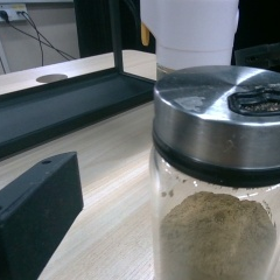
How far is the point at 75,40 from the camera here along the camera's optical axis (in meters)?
1.49

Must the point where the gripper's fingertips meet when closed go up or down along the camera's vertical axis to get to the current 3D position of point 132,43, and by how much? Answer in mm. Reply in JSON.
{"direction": "up", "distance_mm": 460}

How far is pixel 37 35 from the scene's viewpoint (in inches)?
53.59

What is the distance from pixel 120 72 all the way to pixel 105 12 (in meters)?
1.01

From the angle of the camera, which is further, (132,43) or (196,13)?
(132,43)

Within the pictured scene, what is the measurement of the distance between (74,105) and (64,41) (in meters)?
1.34

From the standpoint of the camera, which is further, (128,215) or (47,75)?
(47,75)

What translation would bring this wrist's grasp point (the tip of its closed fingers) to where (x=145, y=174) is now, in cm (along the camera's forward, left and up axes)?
(6.9, 2.3, -1.6)

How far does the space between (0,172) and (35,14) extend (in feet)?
4.47

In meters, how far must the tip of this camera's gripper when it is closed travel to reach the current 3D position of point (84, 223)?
0.08

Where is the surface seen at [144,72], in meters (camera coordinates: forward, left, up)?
(0.396, -0.008, 0.104)

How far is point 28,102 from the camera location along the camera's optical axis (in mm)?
266

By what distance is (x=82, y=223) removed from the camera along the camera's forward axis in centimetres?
14.6

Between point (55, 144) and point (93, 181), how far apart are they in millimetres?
65

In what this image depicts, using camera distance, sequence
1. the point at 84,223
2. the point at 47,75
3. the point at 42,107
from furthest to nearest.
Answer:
1. the point at 47,75
2. the point at 42,107
3. the point at 84,223

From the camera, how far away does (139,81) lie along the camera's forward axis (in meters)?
0.32

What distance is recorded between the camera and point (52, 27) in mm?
1392

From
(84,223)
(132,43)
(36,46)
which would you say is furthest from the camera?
(36,46)

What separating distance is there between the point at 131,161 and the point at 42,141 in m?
0.08

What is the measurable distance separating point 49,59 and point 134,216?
1459mm

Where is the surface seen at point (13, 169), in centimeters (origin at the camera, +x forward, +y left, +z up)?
(19.4, 8.8, -2.1)

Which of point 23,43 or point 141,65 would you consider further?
point 23,43

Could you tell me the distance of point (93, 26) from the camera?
49.62 inches

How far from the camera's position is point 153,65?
0.43 m

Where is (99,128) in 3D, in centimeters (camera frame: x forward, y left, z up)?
(24.2, 3.6, 1.0)

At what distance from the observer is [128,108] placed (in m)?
0.27
